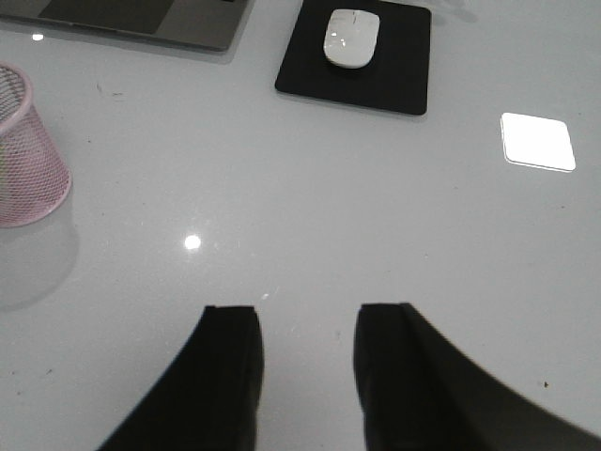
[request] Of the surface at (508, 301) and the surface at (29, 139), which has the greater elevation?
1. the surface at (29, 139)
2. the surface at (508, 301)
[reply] 1
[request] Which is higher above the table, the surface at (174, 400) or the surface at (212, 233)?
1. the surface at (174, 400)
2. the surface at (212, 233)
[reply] 1
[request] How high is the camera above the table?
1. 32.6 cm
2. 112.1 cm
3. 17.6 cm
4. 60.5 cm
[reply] 1
